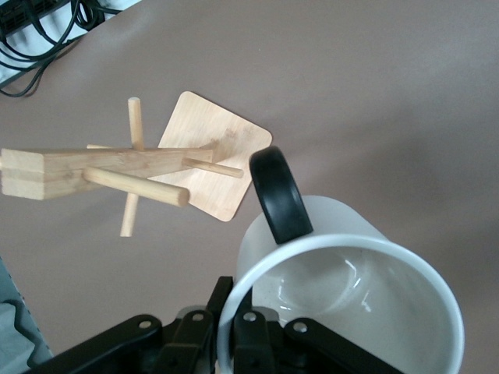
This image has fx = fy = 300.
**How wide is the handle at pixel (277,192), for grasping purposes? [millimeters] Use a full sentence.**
The width of the handle at pixel (277,192) is 15mm.

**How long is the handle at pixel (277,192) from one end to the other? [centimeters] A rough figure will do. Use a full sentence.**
The overall length of the handle at pixel (277,192) works out to 4cm.

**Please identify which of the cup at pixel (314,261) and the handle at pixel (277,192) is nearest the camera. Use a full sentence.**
Measured from the camera, the closer of the cup at pixel (314,261) and the handle at pixel (277,192) is the handle.

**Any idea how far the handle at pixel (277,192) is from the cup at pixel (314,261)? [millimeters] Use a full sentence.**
The vector from the handle at pixel (277,192) to the cup at pixel (314,261) has a length of 96mm.

